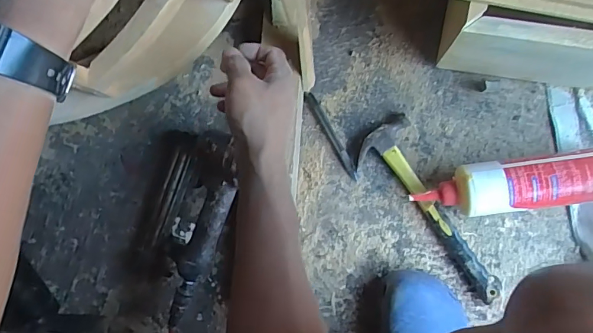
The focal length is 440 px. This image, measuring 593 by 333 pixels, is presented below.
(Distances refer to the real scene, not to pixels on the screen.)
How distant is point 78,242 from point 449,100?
22.60 inches

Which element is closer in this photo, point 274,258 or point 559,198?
point 274,258

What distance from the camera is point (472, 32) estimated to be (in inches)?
18.11

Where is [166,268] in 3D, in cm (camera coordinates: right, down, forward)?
(-18.3, 14.3, 61.3)

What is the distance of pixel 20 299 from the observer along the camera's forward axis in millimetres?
596

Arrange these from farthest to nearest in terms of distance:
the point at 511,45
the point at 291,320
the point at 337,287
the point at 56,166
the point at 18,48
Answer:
the point at 56,166, the point at 337,287, the point at 511,45, the point at 291,320, the point at 18,48

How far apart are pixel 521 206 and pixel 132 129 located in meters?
0.539

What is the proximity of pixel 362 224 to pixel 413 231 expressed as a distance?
6.9cm

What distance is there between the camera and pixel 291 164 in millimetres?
578

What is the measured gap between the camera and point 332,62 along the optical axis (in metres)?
0.618

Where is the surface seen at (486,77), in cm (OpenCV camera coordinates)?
(25.4, -11.9, 58.1)

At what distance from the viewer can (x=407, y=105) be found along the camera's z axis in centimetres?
59.8

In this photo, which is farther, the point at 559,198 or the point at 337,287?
the point at 337,287

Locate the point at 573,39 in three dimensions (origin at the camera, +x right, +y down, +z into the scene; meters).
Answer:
(0.288, -0.132, 0.452)

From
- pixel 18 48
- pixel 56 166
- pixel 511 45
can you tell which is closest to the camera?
pixel 18 48

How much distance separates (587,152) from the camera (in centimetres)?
51.8

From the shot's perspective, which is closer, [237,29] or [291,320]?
[291,320]

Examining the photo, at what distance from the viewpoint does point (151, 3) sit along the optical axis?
42.7cm

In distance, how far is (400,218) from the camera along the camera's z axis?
592 millimetres

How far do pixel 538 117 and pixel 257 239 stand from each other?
0.427 meters

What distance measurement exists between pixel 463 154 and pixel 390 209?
12.2cm

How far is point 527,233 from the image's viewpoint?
0.569 meters

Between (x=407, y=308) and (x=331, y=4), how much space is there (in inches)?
16.72
